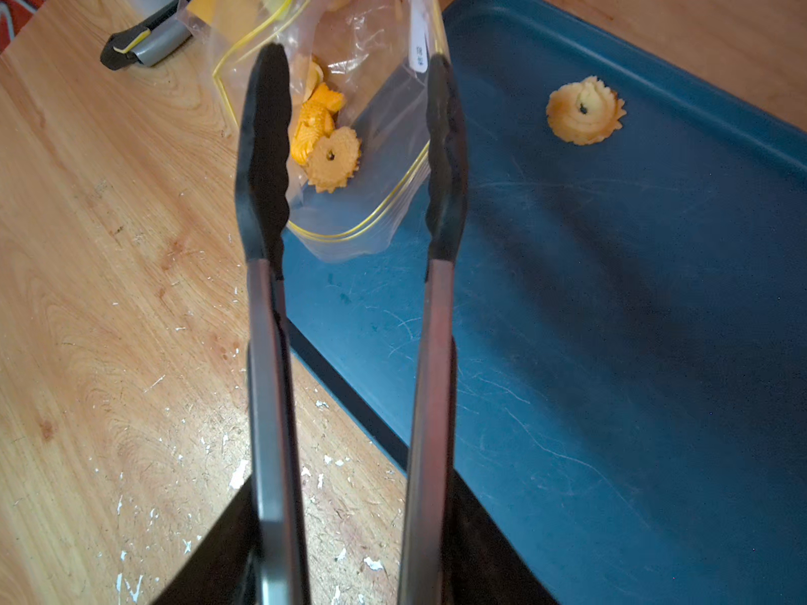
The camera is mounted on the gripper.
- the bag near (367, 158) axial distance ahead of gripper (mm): 196
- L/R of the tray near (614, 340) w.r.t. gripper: right
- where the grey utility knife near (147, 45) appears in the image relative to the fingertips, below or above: above
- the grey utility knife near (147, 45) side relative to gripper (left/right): left
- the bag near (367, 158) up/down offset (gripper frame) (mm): up 61
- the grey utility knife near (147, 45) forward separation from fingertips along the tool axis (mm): 286
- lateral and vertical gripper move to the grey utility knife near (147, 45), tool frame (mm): left 181, up 137
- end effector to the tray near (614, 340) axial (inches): 4
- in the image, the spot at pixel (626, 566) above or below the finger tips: below
